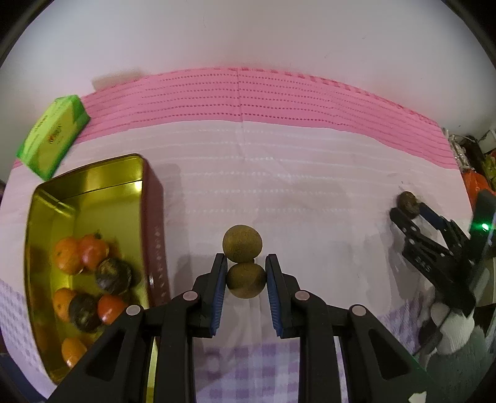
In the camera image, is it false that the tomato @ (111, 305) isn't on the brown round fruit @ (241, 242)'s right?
No.
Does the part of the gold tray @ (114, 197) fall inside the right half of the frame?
No.
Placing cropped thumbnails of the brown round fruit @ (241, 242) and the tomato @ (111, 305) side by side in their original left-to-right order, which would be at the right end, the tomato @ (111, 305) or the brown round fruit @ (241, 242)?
The brown round fruit.
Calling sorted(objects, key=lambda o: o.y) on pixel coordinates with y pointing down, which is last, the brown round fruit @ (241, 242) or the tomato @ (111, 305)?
The tomato.
